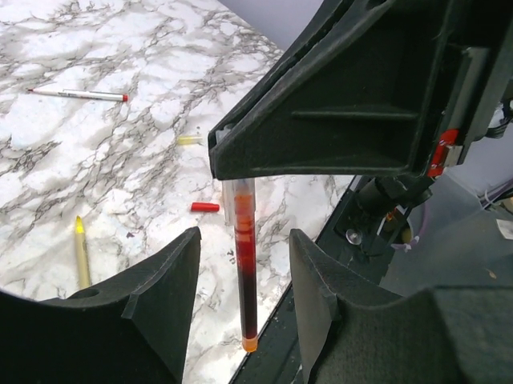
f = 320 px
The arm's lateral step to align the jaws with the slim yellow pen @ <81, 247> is 203 mm left.
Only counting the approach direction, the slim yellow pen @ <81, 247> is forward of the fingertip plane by 108 mm.
